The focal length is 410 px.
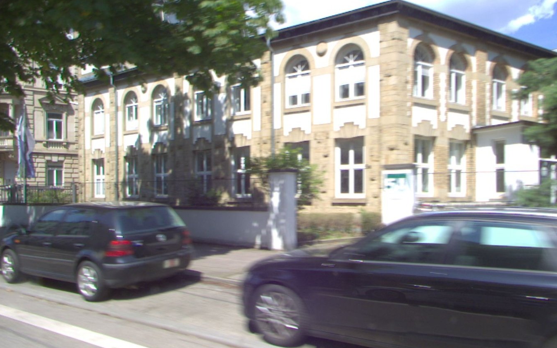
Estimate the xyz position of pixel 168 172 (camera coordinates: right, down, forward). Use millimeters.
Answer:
(-5923, -62, 22314)

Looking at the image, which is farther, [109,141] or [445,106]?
[109,141]

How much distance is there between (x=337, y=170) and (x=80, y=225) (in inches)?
432

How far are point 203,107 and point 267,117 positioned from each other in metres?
5.89

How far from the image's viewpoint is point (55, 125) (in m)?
33.9

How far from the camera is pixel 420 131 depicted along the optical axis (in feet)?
49.8

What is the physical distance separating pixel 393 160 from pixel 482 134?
477 cm

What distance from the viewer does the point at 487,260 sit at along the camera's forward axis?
3.94 m

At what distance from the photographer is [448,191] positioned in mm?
15809

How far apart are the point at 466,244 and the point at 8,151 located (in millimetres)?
37035

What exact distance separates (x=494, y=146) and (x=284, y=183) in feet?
35.1

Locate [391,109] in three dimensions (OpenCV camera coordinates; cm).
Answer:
(411, -224, 1465)

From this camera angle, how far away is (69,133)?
112 feet

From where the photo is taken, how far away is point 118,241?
610 centimetres

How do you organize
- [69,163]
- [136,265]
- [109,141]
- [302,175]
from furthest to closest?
[69,163] → [109,141] → [302,175] → [136,265]

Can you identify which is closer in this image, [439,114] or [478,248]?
[478,248]

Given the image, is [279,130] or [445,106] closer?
[445,106]

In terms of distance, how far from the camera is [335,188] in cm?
1601

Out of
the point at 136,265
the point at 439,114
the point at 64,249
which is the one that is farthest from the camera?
the point at 439,114

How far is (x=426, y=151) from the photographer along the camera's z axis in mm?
16094

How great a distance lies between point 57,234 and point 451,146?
1593 centimetres

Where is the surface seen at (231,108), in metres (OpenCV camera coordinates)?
(-2.16, -2.97, 19.42)

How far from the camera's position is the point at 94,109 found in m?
25.8
